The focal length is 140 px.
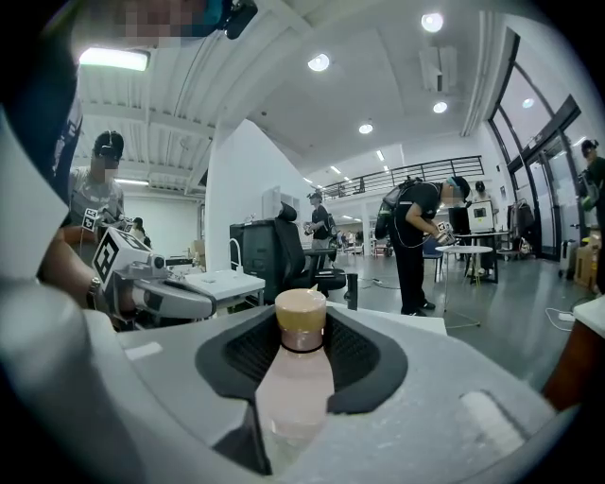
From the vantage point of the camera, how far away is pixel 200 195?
3.622 meters

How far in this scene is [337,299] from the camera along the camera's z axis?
178.4 cm

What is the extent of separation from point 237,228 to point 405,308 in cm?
211.3

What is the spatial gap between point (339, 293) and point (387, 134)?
658.9 cm

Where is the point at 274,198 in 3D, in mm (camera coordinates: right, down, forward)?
(-582, -815, 2871)

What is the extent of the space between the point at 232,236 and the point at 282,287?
3.152ft

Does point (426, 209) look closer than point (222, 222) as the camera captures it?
Yes

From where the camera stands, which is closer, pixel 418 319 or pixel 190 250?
pixel 418 319

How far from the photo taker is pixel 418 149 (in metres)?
4.371

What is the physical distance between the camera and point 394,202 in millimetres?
1231

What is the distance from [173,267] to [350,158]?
7838 millimetres

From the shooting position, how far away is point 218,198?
1469 mm

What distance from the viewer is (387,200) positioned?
52.20 inches

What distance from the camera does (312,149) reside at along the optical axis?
21.103 ft

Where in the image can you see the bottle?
[295, 383]

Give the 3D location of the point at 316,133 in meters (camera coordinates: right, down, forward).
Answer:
(0.586, -4.476, 5.358)

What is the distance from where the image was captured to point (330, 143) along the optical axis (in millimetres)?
5829
